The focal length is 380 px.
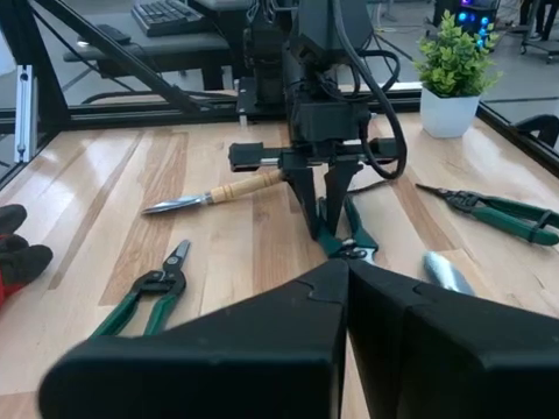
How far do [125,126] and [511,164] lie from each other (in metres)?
0.612

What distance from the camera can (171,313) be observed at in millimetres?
327

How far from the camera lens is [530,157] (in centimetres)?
51.8

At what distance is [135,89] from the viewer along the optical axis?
0.796m

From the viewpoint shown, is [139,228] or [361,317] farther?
[139,228]

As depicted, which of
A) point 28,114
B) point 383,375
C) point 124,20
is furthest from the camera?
point 124,20

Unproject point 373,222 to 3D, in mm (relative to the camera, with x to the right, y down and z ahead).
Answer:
(104, 15, 413)

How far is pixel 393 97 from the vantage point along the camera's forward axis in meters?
0.698

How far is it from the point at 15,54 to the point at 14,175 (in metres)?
0.192

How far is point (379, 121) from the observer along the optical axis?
64.3cm

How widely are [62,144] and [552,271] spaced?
677 millimetres

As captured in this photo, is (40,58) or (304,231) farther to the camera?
(40,58)

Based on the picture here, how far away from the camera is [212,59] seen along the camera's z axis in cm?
92.3

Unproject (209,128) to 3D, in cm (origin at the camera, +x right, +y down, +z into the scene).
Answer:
(-11.6, -13.6, 64.7)

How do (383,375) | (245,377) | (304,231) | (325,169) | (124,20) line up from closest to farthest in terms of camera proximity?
(245,377), (383,375), (304,231), (325,169), (124,20)

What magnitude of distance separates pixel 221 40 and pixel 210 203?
24.02 inches

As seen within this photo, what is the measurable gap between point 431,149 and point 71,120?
0.587 meters

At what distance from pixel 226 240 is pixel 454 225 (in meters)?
0.247

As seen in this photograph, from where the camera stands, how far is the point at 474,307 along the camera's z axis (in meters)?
0.061

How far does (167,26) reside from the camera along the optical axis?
957mm

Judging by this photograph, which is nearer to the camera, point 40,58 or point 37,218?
point 37,218

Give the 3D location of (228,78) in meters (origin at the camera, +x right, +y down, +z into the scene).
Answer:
(-0.126, -0.333, 0.975)

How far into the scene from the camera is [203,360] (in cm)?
3.8
